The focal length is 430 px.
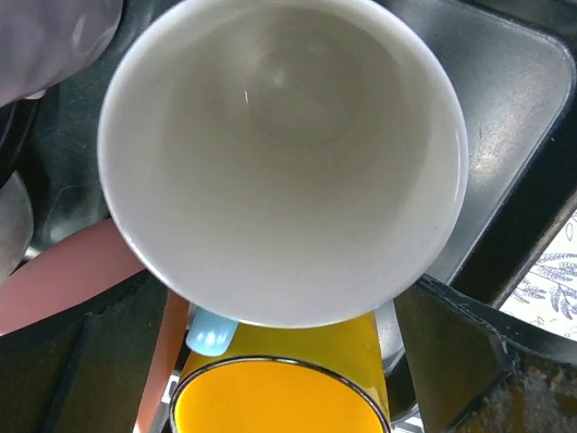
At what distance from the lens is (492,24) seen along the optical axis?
16.5cm

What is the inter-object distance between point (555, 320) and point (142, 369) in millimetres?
217

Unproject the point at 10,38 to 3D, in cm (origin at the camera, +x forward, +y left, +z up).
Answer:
(11.3, 7.5, 4.8)

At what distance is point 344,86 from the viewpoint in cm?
16.9

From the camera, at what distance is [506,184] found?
195 millimetres

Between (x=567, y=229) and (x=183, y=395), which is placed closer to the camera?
(x=183, y=395)

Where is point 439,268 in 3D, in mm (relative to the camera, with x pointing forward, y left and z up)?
(220, -78, -27)

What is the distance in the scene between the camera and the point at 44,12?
0.123 m

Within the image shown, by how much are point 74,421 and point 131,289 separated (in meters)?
0.039

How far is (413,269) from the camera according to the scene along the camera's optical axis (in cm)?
10.1

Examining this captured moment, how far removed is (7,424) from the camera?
63 millimetres

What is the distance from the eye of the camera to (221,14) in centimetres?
9.1

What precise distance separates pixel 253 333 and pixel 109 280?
6.0 cm

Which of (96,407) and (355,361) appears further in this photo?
(355,361)

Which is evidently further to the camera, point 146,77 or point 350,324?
point 350,324

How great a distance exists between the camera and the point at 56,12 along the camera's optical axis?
5.06 inches

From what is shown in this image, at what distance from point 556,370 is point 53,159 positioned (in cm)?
22.5

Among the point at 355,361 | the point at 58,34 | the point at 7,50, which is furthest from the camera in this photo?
the point at 355,361

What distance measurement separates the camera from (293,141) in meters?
0.181

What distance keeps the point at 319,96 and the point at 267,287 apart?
0.294ft

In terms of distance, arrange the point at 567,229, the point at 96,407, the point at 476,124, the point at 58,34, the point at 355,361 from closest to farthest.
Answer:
1. the point at 96,407
2. the point at 58,34
3. the point at 355,361
4. the point at 476,124
5. the point at 567,229

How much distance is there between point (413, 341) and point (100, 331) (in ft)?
0.290

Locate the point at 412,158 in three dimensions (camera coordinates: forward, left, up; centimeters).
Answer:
(11.4, -3.3, 1.5)
